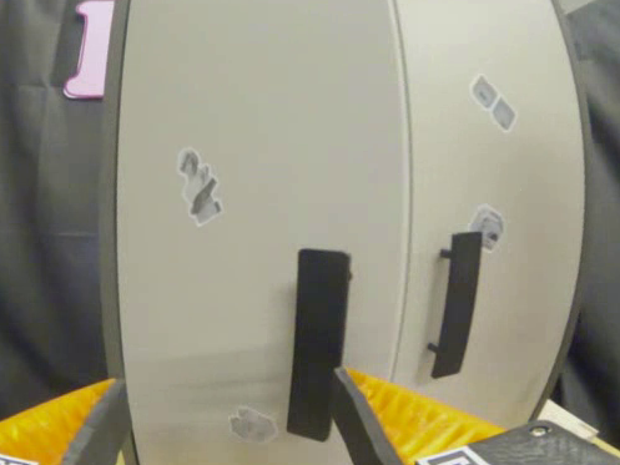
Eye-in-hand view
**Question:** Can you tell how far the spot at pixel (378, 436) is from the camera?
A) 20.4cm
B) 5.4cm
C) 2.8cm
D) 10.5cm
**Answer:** D)

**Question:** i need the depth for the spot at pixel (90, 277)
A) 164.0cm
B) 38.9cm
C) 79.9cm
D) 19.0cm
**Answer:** C)

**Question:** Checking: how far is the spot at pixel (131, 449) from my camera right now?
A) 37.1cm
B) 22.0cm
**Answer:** A)

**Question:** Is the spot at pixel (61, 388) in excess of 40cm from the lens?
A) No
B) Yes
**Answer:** B)

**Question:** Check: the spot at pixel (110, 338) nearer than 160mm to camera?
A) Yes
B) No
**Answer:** B)

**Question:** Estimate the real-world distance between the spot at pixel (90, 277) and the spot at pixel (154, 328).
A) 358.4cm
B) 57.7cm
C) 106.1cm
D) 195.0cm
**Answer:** B)

